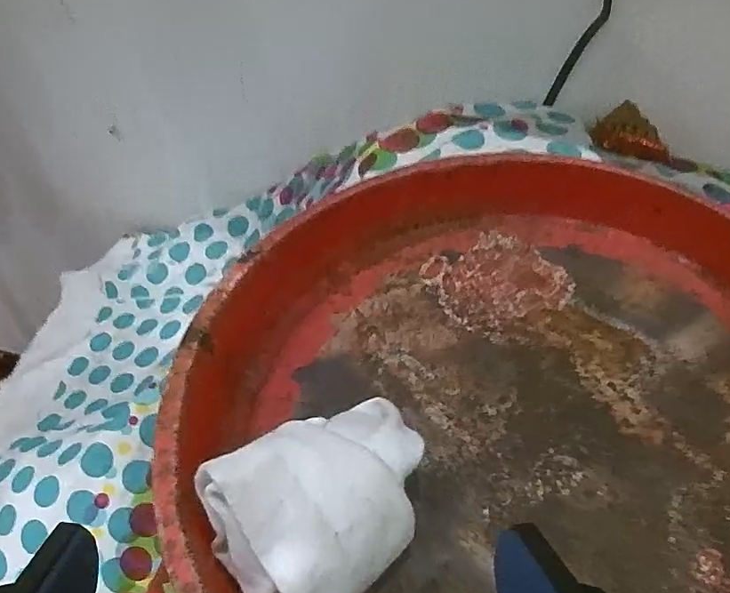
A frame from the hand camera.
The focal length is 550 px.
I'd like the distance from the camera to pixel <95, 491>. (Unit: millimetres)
313
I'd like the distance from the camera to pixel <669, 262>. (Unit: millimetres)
288
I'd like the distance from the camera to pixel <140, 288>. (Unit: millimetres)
537
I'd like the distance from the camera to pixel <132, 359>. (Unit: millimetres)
472
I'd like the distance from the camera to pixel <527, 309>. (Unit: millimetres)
268
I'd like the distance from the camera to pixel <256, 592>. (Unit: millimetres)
149
